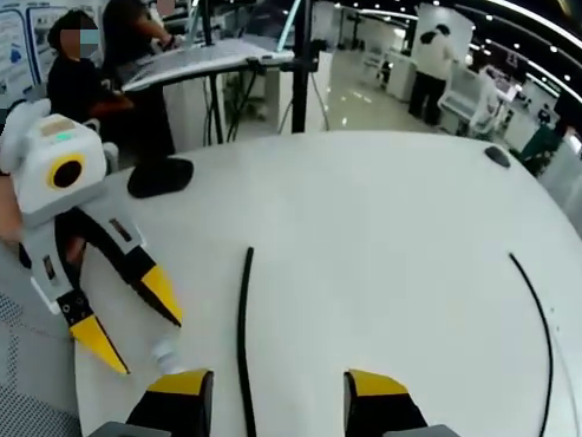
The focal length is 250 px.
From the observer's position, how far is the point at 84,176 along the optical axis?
127mm

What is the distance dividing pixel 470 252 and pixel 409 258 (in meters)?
0.115

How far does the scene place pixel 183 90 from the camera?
1.260m

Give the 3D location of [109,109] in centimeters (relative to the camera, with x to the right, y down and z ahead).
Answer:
(-88.2, -59.4, 92.6)

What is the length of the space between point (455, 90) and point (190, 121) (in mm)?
2720

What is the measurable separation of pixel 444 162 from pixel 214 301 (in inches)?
19.95

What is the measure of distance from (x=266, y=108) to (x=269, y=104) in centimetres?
11.1

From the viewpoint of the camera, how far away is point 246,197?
1.012ft

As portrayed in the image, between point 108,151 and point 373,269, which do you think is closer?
point 373,269

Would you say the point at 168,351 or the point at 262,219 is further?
the point at 262,219

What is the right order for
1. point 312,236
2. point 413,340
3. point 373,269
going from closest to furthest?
point 413,340 < point 373,269 < point 312,236

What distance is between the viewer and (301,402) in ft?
0.498

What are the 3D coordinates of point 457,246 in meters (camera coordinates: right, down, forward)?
(0.226, 0.029, 0.283)

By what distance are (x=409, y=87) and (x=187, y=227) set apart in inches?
156.17

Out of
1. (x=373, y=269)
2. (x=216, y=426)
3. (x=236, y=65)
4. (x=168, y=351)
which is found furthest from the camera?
(x=236, y=65)

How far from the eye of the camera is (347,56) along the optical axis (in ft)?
14.718

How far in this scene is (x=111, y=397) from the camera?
127 millimetres

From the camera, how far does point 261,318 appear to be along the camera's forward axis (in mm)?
201

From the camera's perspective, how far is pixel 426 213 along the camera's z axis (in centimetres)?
32.3

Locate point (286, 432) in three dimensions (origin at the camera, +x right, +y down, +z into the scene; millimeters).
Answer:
(0, 155, 133)

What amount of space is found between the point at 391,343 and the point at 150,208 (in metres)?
0.315

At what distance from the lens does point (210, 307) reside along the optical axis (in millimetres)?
202

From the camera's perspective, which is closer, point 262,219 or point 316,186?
point 262,219
